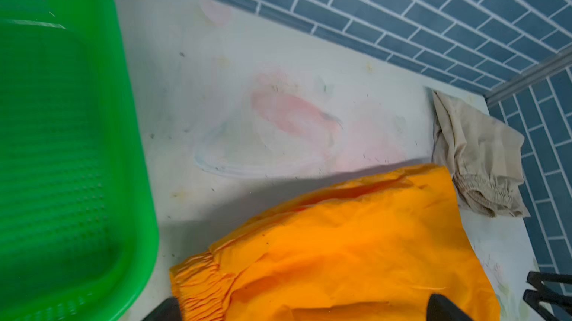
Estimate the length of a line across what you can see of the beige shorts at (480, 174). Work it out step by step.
Actual size ≈ 25.7 cm
Edges: (480, 215), (481, 112)
Size in pixels = √((481 - 480)² + (215 - 112)²) = 103 px
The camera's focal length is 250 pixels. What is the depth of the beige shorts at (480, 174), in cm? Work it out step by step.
Distance from the camera = focal length × actual size / size in pixels = 250 × 25.7 / 103 = 62.4 cm
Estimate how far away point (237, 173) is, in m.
0.364
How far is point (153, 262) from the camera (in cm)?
21.3
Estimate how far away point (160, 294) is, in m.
0.285
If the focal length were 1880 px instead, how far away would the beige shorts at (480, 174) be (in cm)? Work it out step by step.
Distance from the camera = focal length × actual size / size in pixels = 1880 × 25.7 / 103 = 469.1 cm
